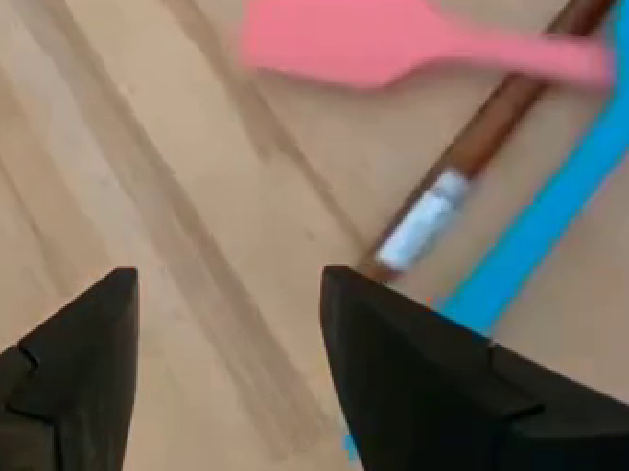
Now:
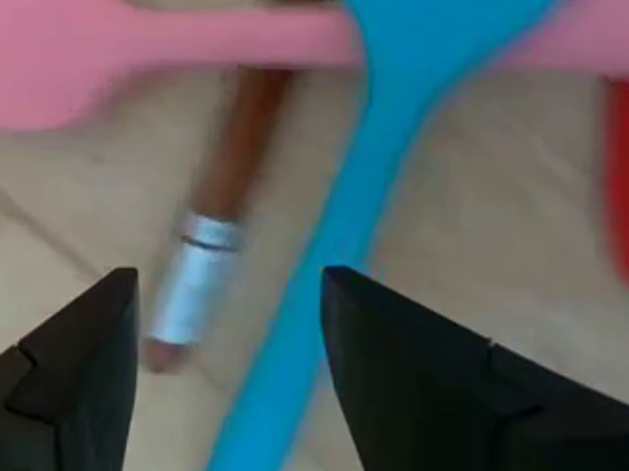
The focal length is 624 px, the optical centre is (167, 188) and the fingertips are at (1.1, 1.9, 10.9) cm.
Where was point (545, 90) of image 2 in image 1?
out of view
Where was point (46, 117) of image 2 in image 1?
[359, 80]
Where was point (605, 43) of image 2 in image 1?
out of view
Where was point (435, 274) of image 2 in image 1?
[617, 262]
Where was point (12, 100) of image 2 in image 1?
[333, 64]
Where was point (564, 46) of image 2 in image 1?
out of view
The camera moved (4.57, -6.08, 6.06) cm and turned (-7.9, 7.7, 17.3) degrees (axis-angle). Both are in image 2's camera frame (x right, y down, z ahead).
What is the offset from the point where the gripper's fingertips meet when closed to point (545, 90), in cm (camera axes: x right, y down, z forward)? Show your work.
In image 1: out of view, so can't triangulate
Depth by eye ≈ 12.3 cm
Right of the camera = (x − centre x) × depth ÷ focal length = (545 − 167) × 12.3 ÷ 624 = 7.5 cm
Down from the camera = (y − centre y) × depth ÷ focal length = (90 − 188) × 12.3 ÷ 624 = -1.9 cm
Offset = (right, down, depth) − fingertips = (7.5, -1.9, 12.3) − (1.1, 1.9, 10.9) = (6.4, -3.8, 1.4) cm
If I closed now, would that point be between the fingertips? no
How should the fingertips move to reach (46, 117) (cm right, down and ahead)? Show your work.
In image 1: (359, 80)
Lens distortion: small
Corrected for the turn = (359, 80) rotated by (7.9, -7.7, -17.3) degrees = (223, -47)
Disparity in x = 223 − 46 = 177 px
Pixels from centre = 223 − 167 = 56 px
Depth = (focal length × move right − pixels from centre × move ahead) ÷ disparity = (624 × 4.57 − 56 × 6.06) ÷ 177 = (2851.68 − 339.36) ÷ 177 = 2512.32 ÷ 177 = 14.2 cm
Right of the camera = (x − centre x) × depth ÷ focal length = (46 − 167) × 14.2 ÷ 624 = -2.8 cm
Down from the camera = (y − centre y) × depth ÷ focal length = (117 − 188) × 14.2 ÷ 624 = -1.6 cm
Offset = (right, down, depth) − fingertips = (-2.8, -1.6, 14.2) − (1.1, 1.9, 10.9) = (-3.9, -3.5, 3.3) cm
If I closed now, would that point be between the fingertips? no
